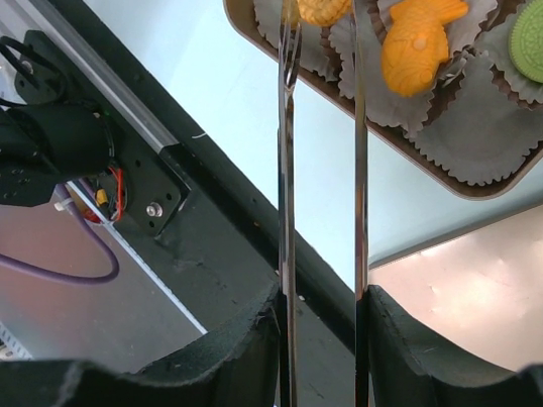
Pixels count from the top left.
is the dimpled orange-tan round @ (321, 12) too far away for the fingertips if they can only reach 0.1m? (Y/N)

Y

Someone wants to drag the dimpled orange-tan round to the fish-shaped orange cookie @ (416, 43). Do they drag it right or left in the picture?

right

